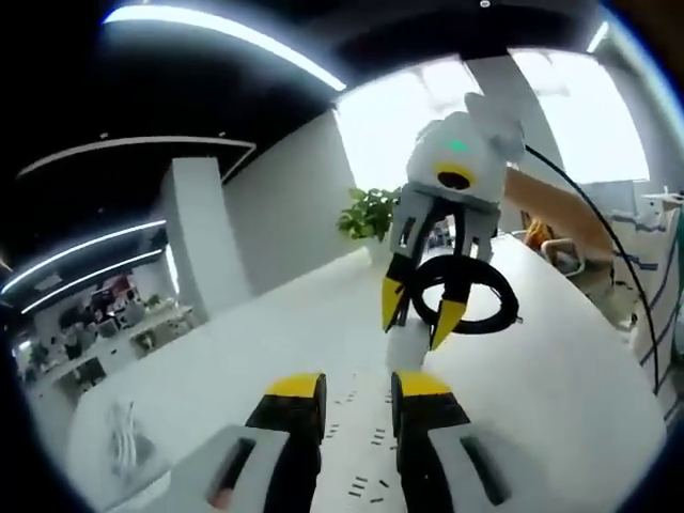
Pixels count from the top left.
1. which is nearer, the point at x=183, y=233 or the potted plant @ x=370, y=213
The potted plant @ x=370, y=213
2. Do you think the point at x=372, y=117 or the point at x=221, y=233 is closer to the camera?
The point at x=372, y=117
3. How far is the point at x=165, y=222 from where the picture was taken?
About 2.29 meters
4. Could you estimate how far the point at x=289, y=239 is from the camera?
About 3.06 meters
5. What's the depth of the point at x=350, y=122 in this frame?
About 2.25 meters
6. How far is the point at x=183, y=233 to the potted plant @ x=370, y=213?
About 2.32 meters
7. From this vantage point, how far off is the point at x=301, y=106?
About 2.32 meters
